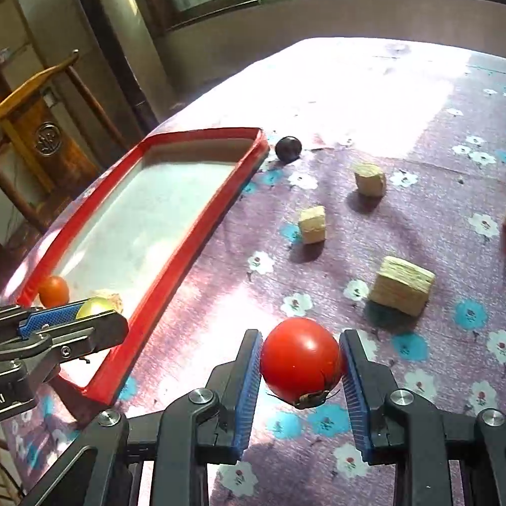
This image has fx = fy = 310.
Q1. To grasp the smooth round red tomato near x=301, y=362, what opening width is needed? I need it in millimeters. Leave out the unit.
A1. 29

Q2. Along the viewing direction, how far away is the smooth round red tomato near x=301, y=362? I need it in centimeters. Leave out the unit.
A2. 10.0

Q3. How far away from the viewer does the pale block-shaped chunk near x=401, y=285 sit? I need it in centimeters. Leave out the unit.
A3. 17.0

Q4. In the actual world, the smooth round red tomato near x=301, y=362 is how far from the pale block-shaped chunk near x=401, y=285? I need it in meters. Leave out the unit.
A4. 0.093

